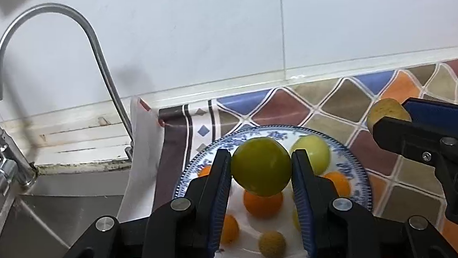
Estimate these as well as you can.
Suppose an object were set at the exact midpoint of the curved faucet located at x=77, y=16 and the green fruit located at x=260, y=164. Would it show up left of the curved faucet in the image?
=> No
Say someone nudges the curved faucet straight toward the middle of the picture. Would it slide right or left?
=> Right
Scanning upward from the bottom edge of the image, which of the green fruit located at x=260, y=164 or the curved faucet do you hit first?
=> The green fruit
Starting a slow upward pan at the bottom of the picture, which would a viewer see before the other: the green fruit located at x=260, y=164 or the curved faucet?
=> The green fruit
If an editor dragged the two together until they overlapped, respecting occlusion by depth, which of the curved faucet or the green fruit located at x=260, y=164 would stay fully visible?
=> The green fruit
